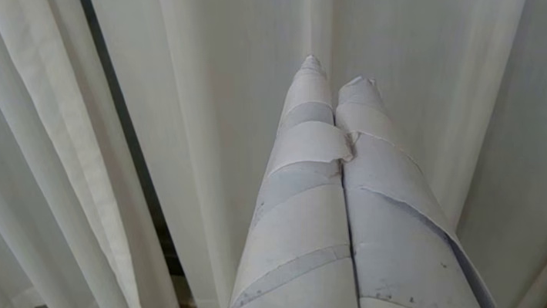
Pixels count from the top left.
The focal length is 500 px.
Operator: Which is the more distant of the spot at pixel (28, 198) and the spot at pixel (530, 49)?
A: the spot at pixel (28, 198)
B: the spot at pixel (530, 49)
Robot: A
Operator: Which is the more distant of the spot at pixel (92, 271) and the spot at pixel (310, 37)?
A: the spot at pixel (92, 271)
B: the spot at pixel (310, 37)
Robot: A
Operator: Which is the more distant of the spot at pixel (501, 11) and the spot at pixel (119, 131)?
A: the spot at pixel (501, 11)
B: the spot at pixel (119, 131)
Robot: B
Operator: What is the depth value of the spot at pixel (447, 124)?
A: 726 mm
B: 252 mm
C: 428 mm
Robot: A
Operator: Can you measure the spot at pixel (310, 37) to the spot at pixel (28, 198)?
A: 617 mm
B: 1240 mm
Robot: A
